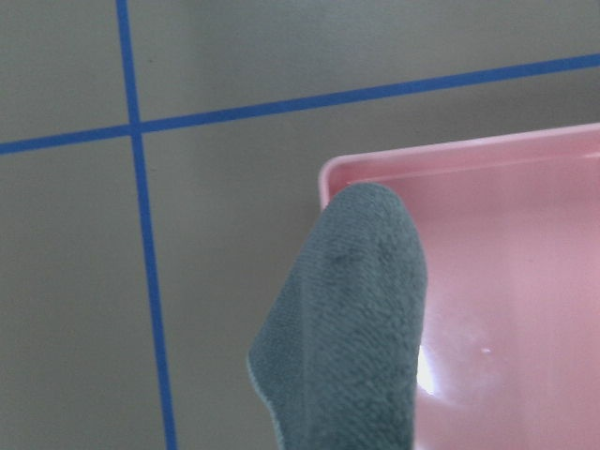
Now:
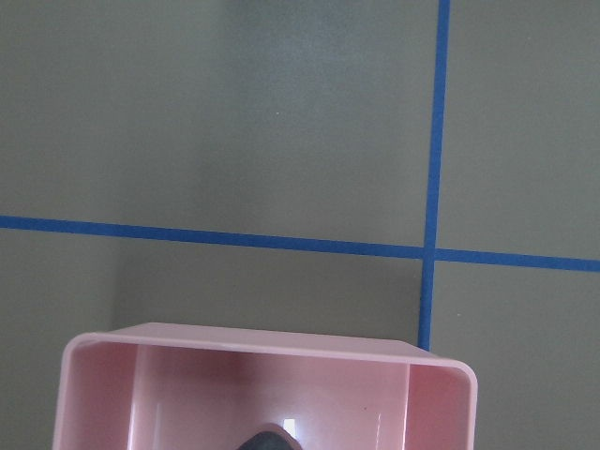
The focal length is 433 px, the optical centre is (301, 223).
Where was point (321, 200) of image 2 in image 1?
[498, 25]
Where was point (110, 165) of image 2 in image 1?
[280, 41]
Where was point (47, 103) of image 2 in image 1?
out of view
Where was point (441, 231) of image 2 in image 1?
out of view
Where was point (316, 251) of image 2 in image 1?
[504, 78]
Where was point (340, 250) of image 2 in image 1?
[529, 72]
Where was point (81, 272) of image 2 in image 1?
[277, 150]
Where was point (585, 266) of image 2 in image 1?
out of view
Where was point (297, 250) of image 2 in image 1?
[484, 82]
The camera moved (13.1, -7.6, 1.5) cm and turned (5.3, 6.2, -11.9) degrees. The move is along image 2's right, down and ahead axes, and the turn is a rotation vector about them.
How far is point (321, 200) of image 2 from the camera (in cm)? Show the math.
Match in image 1: (498, 25)
Lens distortion: small
Corrected for the turn = (498, 25) rotated by (-5.3, -6.2, 11.9) degrees = (468, 115)
Disparity in x = 468 - 321 = 147 px
Pixels from centre = 468 - 301 = 167 px
Depth = (focal length · move right - pixels from centre · move ahead) / disparity = (433 · 13.1 - 167 · 1.5) / 147 = (5672.3 - 250.5) / 147 = 5421.8 / 147 = 36.9 cm
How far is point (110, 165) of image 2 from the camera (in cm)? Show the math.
Match in image 1: (280, 41)
Lens distortion: small
Corrected for the turn = (280, 41) rotated by (-5.3, -6.2, 11.9) degrees = (268, 80)
Disparity in x = 268 - 110 = 158 px
Pixels from centre = 268 - 301 = -33 px
Depth = (focal length · move right - pixels from centre · move ahead) / disparity = (433 · 13.1 - (-33) · 1.5) / 158 = (5672.3 - (-49.5)) / 158 = 5721.8 / 158 = 36.2 cm
